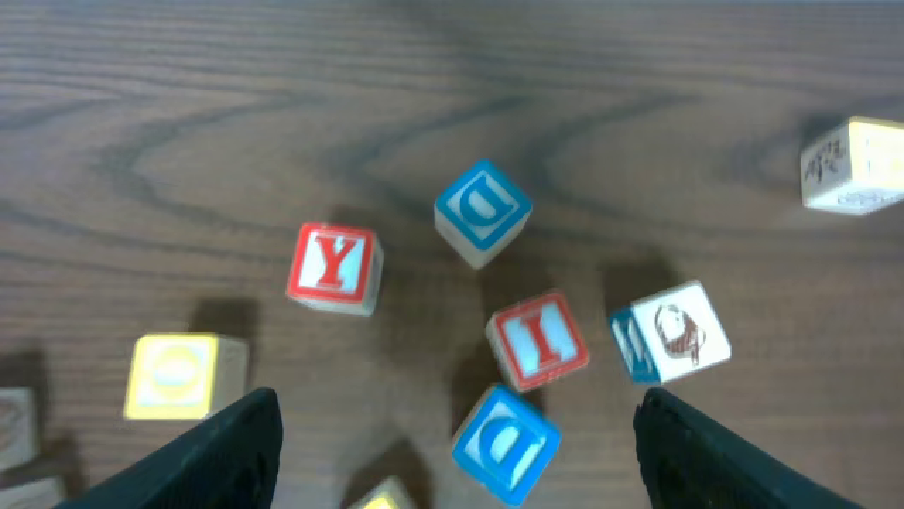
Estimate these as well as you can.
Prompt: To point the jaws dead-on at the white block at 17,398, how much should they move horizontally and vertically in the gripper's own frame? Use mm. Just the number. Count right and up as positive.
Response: -178, -62

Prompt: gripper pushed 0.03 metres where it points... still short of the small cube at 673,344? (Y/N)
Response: Y

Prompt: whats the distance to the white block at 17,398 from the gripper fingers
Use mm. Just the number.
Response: 201

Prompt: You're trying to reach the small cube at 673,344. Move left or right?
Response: right

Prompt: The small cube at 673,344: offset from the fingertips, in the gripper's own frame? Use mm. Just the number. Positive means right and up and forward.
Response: 82, -33, 69

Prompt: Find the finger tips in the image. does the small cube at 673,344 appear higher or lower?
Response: higher

